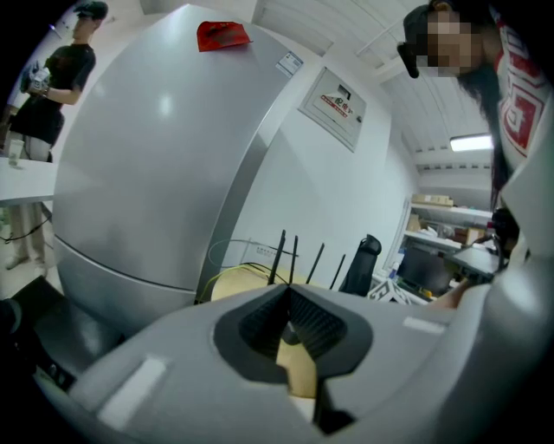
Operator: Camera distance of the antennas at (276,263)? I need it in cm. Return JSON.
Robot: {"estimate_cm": 31.2}
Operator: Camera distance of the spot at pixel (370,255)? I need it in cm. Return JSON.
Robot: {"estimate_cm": 109.9}
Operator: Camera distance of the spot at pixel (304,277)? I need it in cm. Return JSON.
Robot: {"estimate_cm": 67.1}
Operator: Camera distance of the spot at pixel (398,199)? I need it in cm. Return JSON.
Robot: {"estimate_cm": 138.8}
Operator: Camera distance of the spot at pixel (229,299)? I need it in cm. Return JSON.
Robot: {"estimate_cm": 7.7}
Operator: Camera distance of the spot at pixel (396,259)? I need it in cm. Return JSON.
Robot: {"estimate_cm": 125.2}
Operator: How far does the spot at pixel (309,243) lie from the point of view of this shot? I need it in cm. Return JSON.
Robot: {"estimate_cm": 75.5}
